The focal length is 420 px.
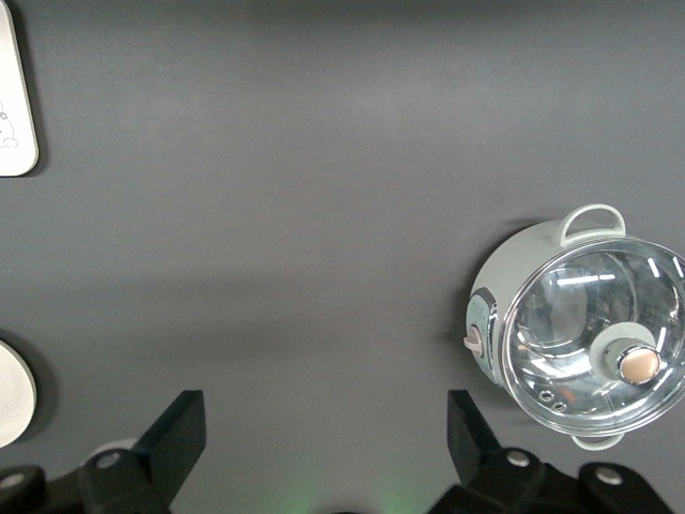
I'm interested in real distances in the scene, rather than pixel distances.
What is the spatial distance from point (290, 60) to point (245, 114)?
8.7cm

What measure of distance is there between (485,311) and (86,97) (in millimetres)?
568

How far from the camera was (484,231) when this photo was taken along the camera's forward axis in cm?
56.6

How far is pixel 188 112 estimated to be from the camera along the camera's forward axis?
0.525 metres

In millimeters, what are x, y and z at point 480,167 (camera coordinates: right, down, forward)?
(177, -120, 544)

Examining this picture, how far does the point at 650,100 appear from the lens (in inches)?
20.69

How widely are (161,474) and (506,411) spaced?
2.043ft

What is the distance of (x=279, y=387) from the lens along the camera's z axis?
0.621 metres

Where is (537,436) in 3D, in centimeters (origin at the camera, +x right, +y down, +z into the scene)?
(30.3, 28.0, 64.7)

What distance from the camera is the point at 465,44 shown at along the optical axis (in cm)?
50.8

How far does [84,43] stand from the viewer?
0.505m

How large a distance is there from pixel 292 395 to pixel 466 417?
1.755ft

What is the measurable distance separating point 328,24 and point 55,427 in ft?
2.320

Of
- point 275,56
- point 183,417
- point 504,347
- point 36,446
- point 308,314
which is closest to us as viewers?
point 183,417

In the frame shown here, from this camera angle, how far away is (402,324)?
59.8 centimetres

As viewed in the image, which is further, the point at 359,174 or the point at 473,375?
the point at 473,375

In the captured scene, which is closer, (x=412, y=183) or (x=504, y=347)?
(x=504, y=347)

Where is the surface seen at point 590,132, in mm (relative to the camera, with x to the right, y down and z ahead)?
(319, -164, 534)

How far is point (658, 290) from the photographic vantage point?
484 millimetres

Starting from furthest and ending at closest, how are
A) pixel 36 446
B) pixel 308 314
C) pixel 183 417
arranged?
pixel 36 446 > pixel 308 314 > pixel 183 417

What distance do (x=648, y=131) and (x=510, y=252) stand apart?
24.3 cm

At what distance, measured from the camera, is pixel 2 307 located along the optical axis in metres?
0.587

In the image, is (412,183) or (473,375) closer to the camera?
(412,183)
